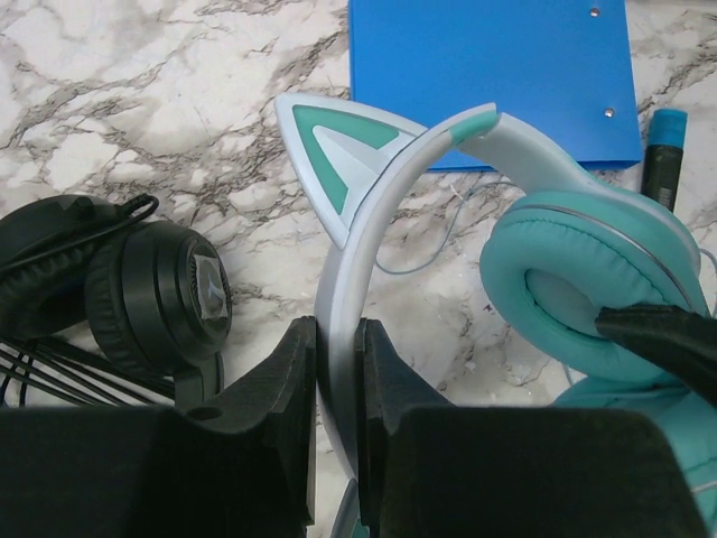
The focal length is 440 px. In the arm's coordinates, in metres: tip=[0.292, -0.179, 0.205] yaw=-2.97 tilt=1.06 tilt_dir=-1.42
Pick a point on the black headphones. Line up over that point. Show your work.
Black headphones: pixel (148, 285)
Going straight down, the gripper lands at: (342, 330)
Gap right in the image: about -0.107 m
Gap up in the image: about 0.030 m
Image right, in the arm's axes = (cos(yaw), sin(yaw)) = (cos(-2.97), sin(-2.97)) = (-0.985, -0.171)
Image up, in the arm's axes = (-sin(yaw), cos(yaw)) = (0.171, -0.985)
Move = gap right * image right + gap up * image up = -0.107 * (-0.985, -0.171) + 0.030 * (0.171, -0.985) = (0.111, -0.011) m
New position = tip + move = (0.292, -0.179) + (0.111, -0.011) = (0.403, -0.190) m
Length of the move = sqrt(0.111^2 + (-0.011)^2) = 0.112 m
Lined up to begin with (within 0.02 m)? 0.112 >= 0.02, so no
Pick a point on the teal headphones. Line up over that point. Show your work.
Teal headphones: pixel (584, 246)
Going straight down, the gripper lands at: (342, 330)
Gap right in the image: about 0.086 m
Gap up in the image: about 0.030 m
Image right, in the arm's axes = (cos(yaw), sin(yaw)) = (cos(-2.97), sin(-2.97)) = (-0.985, -0.171)
Image up, in the arm's axes = (-sin(yaw), cos(yaw)) = (0.171, -0.985)
Move = gap right * image right + gap up * image up = 0.086 * (-0.985, -0.171) + 0.030 * (0.171, -0.985) = (-0.080, -0.044) m
New position = tip + move = (0.292, -0.179) + (-0.080, -0.044) = (0.212, -0.223) m
Length of the move = sqrt((-0.080)^2 + (-0.044)^2) = 0.091 m
Lined up to begin with (within 0.02 m)? 0.091 >= 0.02, so no
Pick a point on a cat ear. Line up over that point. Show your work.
Cat ear: pixel (340, 140)
Going straight down, the gripper lands at: (342, 330)
Gap right in the image: about 0.000 m
Gap up in the image: about 0.062 m
Image right, in the arm's axes = (cos(yaw), sin(yaw)) = (cos(-2.97), sin(-2.97)) = (-0.985, -0.171)
Image up, in the arm's axes = (-sin(yaw), cos(yaw)) = (0.171, -0.985)
Move = gap right * image right + gap up * image up = 0.000 * (-0.985, -0.171) + 0.062 * (0.171, -0.985) = (0.011, -0.061) m
New position = tip + move = (0.292, -0.179) + (0.011, -0.061) = (0.303, -0.240) m
Length of the move = sqrt(0.011^2 + (-0.061)^2) = 0.062 m
Lined up to begin with (within 0.02 m)? 0.062 >= 0.02, so no
